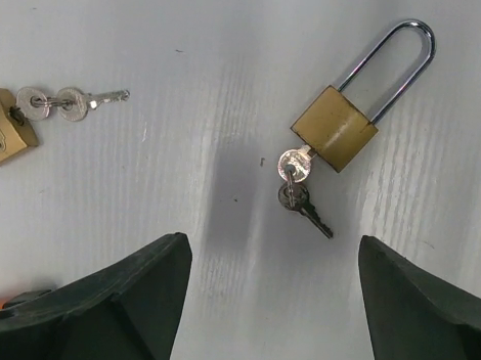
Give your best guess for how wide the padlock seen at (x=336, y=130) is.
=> 1.0 inches
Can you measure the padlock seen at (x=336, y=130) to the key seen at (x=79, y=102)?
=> 4.7 inches
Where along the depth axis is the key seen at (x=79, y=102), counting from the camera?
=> 7.2 inches
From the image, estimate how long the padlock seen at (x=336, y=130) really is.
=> 2.9 inches
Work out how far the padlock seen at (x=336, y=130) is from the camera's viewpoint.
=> 6.8 inches
